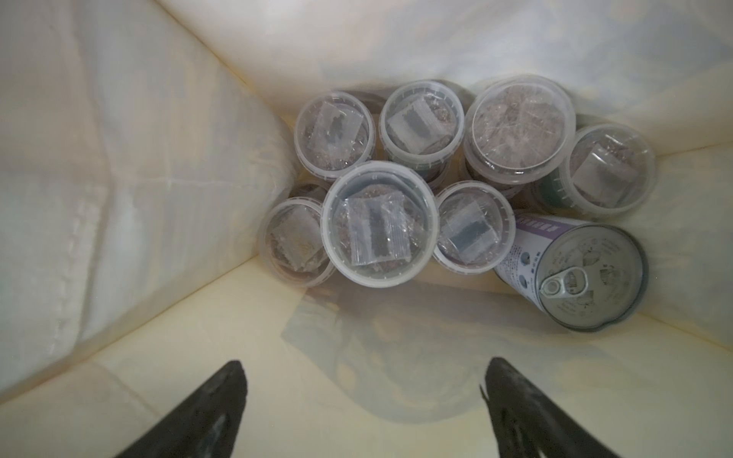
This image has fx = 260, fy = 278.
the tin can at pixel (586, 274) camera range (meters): 0.180
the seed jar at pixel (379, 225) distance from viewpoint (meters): 0.153
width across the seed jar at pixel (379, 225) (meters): 0.068
